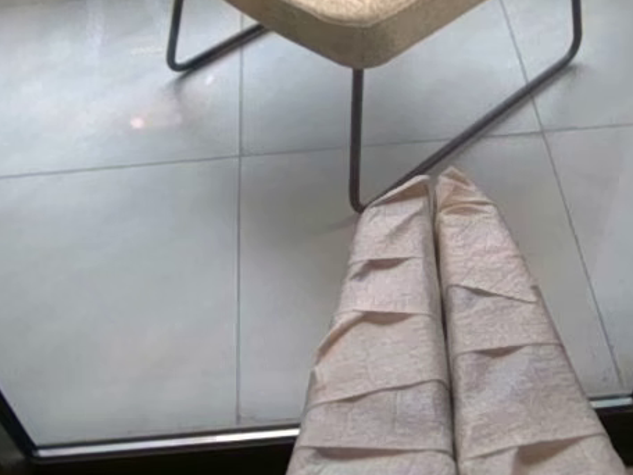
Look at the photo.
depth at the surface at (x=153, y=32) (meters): 1.7
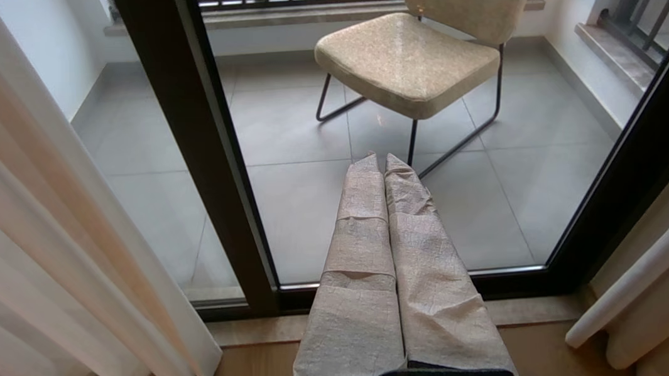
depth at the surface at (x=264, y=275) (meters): 1.0
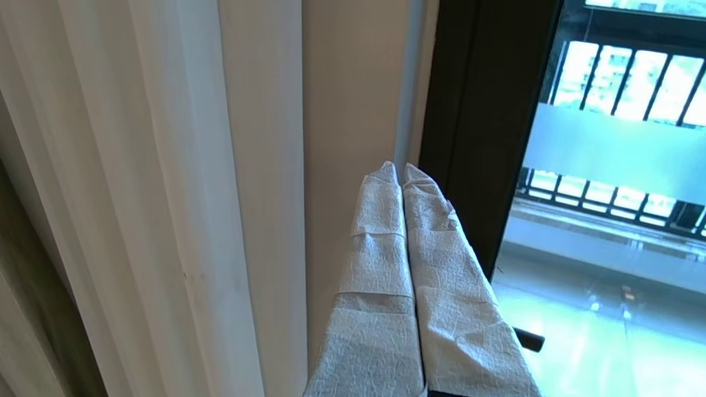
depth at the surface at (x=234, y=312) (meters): 0.5
